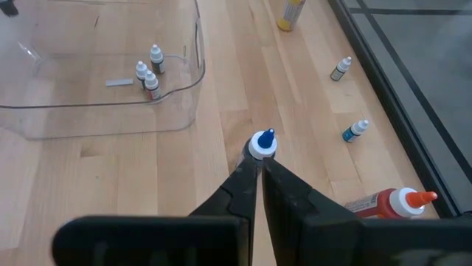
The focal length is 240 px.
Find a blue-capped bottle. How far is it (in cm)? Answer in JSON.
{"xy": [358, 128], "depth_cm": 33.6}
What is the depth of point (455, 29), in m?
2.216
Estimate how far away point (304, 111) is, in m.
0.378
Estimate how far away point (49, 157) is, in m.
0.288
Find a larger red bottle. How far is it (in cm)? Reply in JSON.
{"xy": [394, 203], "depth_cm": 24.6}
